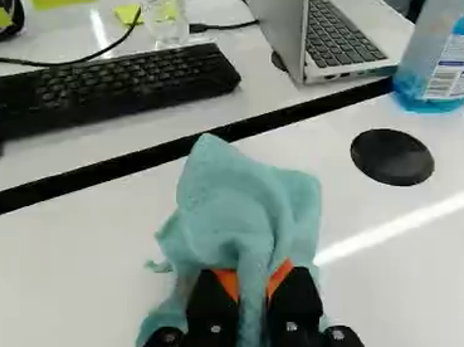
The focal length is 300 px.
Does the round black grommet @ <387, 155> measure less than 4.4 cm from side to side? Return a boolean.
False
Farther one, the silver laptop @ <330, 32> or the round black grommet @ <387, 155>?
The silver laptop.
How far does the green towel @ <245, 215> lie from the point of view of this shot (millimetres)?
About 150 mm.
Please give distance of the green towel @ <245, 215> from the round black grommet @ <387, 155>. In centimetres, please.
About 24.9 cm.
